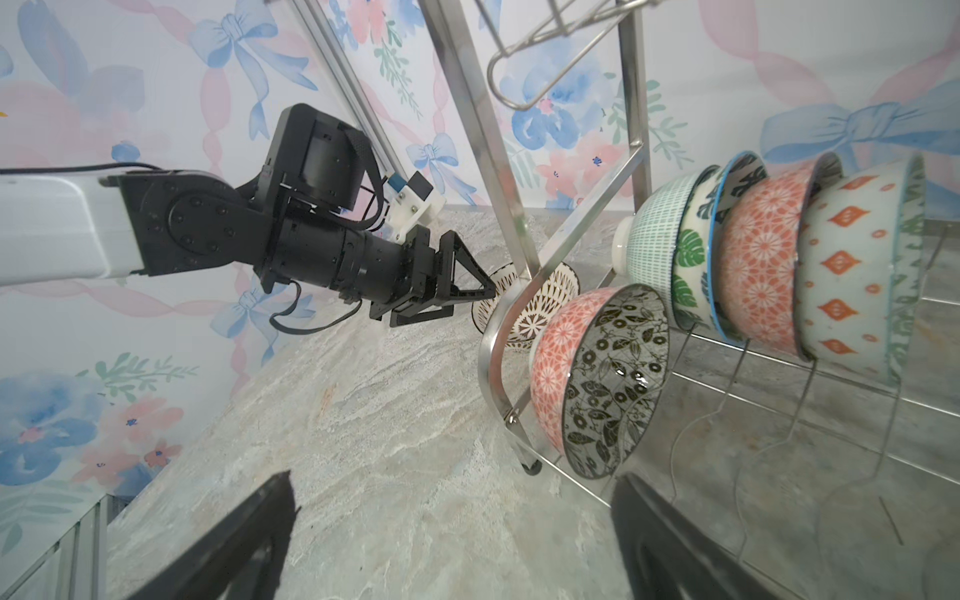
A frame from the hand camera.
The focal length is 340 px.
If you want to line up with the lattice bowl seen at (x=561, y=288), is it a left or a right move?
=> Right
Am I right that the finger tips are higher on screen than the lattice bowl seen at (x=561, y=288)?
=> No
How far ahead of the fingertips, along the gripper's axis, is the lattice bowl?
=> 0.272 meters
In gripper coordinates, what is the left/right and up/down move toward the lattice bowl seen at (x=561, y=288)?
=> 0.122 meters right, 0.068 meters down
